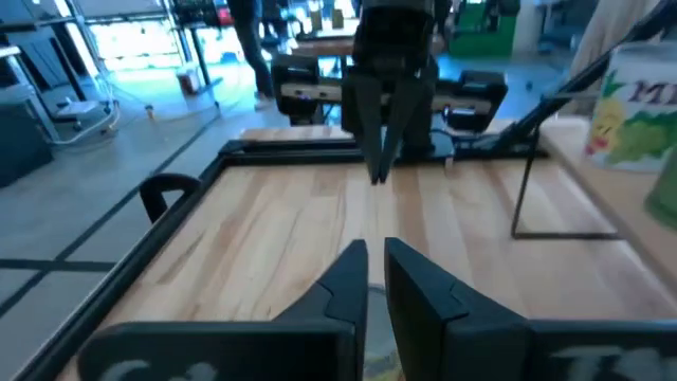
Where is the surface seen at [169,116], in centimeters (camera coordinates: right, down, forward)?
(-178.4, -79.5, 352.9)

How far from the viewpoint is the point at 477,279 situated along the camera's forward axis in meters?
0.382

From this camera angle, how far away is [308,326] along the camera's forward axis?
0.035 metres

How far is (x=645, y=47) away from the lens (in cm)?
25.9

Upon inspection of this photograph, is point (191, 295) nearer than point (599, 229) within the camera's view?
Yes

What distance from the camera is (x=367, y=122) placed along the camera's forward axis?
0.857 feet

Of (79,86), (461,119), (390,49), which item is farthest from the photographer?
(79,86)

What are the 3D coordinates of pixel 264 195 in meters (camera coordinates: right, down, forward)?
(-0.127, 0.003, 0.565)

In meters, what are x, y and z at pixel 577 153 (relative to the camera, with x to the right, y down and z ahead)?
(0.210, -0.035, 0.303)

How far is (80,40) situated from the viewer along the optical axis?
148.71 inches

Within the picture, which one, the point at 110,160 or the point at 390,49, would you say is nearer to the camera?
the point at 390,49

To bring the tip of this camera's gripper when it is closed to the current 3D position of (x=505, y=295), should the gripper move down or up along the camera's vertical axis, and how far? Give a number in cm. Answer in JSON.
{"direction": "down", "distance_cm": 8.9}

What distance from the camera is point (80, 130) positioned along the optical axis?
3.289 meters

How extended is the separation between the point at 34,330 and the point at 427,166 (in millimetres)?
1714

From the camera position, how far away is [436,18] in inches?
9.83

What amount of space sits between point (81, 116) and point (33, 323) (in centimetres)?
268.3

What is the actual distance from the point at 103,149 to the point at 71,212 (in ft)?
3.450

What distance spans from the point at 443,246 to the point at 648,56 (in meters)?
0.267

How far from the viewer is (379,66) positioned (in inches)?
10.72

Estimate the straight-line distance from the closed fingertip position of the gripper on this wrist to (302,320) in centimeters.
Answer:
5.4

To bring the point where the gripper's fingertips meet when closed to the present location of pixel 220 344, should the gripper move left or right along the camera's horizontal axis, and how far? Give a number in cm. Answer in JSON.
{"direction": "left", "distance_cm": 2.3}

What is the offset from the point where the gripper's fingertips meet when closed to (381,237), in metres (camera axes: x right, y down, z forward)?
(0.042, 0.039, 0.346)

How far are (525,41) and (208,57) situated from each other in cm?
397.3

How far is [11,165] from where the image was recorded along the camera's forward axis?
2559mm

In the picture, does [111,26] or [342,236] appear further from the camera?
[111,26]

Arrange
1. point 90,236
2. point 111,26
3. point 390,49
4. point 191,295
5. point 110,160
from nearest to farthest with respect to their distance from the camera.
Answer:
point 390,49 < point 191,295 < point 90,236 < point 110,160 < point 111,26

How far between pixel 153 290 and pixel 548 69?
4.220 m
